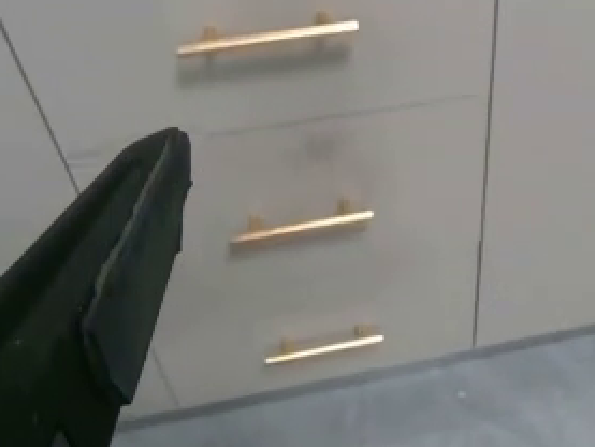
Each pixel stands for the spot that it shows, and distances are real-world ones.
Operator: Determine the distance from pixel (591, 338) to pixel (533, 172).
Robot: 433 mm
Operator: Determine the distance from pixel (280, 20) to pixel (106, 33).
Robot: 138 mm
Operator: Determine the distance from pixel (31, 50) to pixel (480, 95).
Robot: 395 mm
